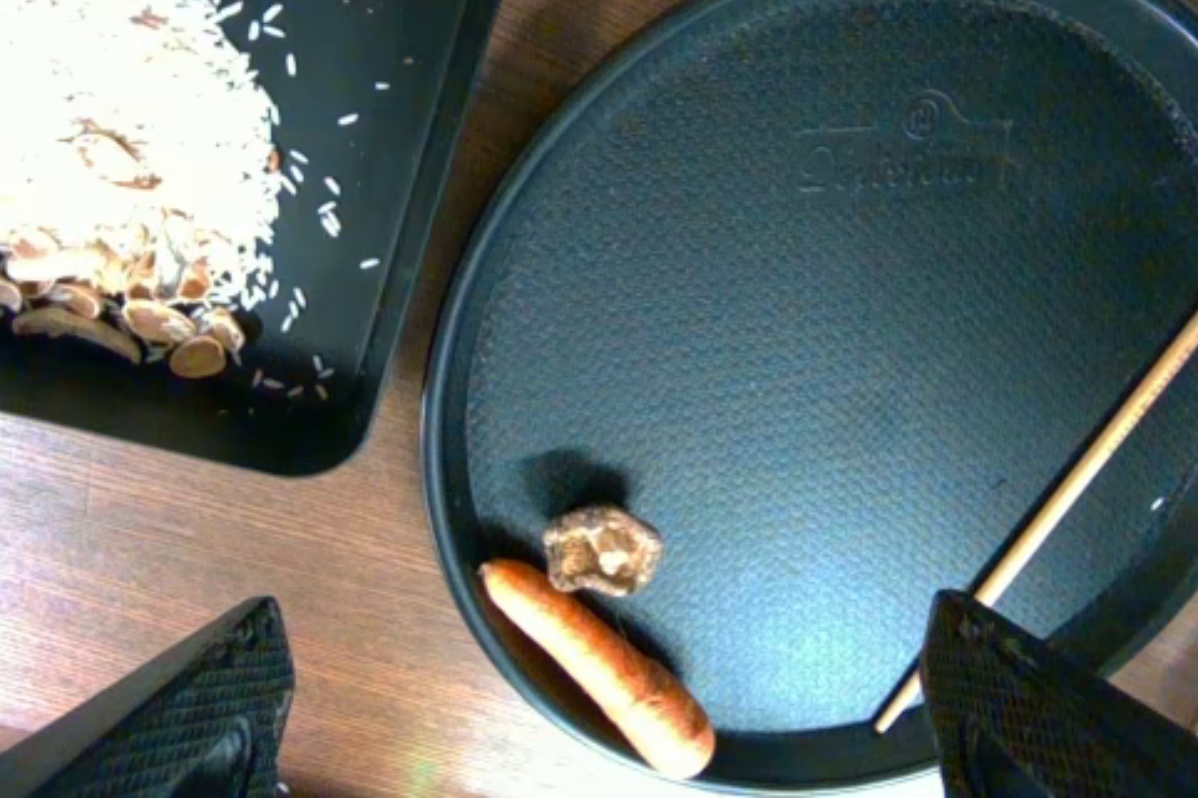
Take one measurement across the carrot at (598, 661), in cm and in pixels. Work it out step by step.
True span ~ 2.6 cm
Opposite edges: (577, 682), (623, 637)
Span in pixels = sqrt((623 - 577)**2 + (682 - 637)**2) = 64 px
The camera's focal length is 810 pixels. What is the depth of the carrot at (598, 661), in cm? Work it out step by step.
Depth = focal length * true span / span in pixels = 810 * 2.6 / 64 = 32.9 cm
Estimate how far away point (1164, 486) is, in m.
0.368
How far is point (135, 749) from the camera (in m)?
0.066
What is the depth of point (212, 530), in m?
0.306
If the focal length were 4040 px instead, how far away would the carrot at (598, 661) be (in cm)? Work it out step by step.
Depth = focal length * true span / span in pixels = 4040 * 2.6 / 64 = 164.1 cm
